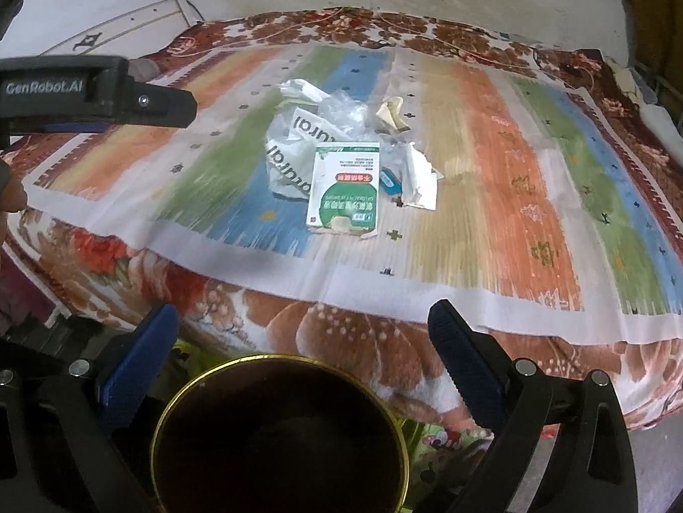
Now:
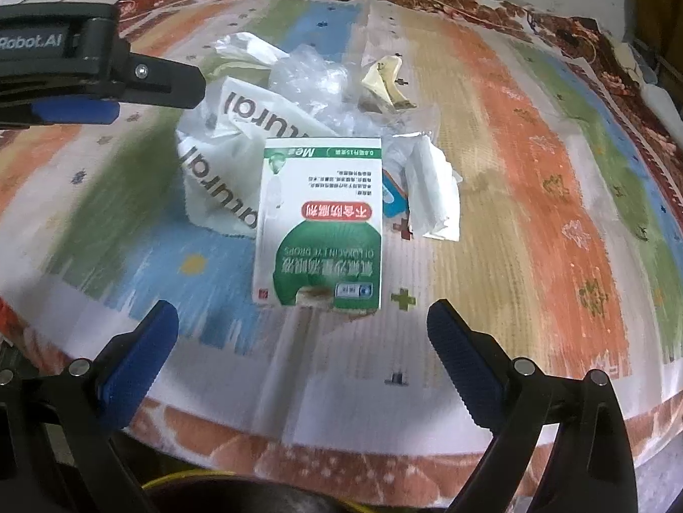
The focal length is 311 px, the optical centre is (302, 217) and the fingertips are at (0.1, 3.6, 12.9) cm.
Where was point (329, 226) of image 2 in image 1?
[350, 185]
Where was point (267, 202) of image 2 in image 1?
[317, 174]
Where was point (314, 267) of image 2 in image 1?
[341, 205]
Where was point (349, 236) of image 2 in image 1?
[360, 190]
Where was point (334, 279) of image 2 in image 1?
[351, 211]
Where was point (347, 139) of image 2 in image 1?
[361, 142]
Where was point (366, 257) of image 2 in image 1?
[368, 200]
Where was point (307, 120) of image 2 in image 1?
[340, 134]
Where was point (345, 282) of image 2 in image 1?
[357, 212]
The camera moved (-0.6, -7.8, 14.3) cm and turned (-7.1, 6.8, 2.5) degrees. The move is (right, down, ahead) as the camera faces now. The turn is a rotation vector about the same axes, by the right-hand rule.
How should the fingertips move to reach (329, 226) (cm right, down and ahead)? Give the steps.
Same point in image 1: (350, 185)
Lens distortion: small
Without the rotation = (350, 185) rotated by (7.1, -6.8, -2.5) degrees = (311, 145)
Disparity in y = 145 − 226 = -81 px
Pixels from centre = 145 − 217 = -72 px
Depth = (focal length × move down − pixels from centre × move ahead) / disparity = (311 × (-7.8) − (-72) × 14.3) / (-81) = (-2425.8 − (-1029.6)) / (-81) = -1396.2 / (-81) = 17.2 cm
Right of the camera = (x − centre x) × depth / focal length = (329 − 302) × 17.2 / 311 = 1.5 cm
Down from the camera = (y − centre y) × depth / focal length = (226 − 217) × 17.2 / 311 = 0.5 cm
Offset = (right, down, depth) − fingertips = (1.5, 0.5, 17.2) − (0.1, 3.6, 12.9) = (1.4, -3.1, 4.3) cm
If I closed now, would that point be between the fingertips? no
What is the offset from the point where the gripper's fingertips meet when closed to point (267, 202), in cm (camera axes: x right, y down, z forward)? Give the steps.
Same point in image 1: (317, 174)
Lens distortion: small
Without the rotation = (317, 174) rotated by (7.1, -6.8, -2.5) degrees = (277, 134)
Disparity in y = 134 − 202 = -68 px
Pixels from centre = 134 − 217 = -83 px
Depth = (focal length × move down − pixels from centre × move ahead) / disparity = (311 × (-7.8) − (-83) × 14.3) / (-68) = (-2425.8 − (-1186.9)) / (-68) = -1238.9 / (-68) = 18.2 cm
Right of the camera = (x − centre x) × depth / focal length = (267 − 302) × 18.2 / 311 = -2.0 cm
Down from the camera = (y − centre y) × depth / focal length = (202 − 217) × 18.2 / 311 = -0.9 cm
Offset = (right, down, depth) − fingertips = (-2.0, -0.9, 18.2) − (0.1, 3.6, 12.9) = (-2.1, -4.5, 5.3) cm
If I closed now, would that point be between the fingertips? no
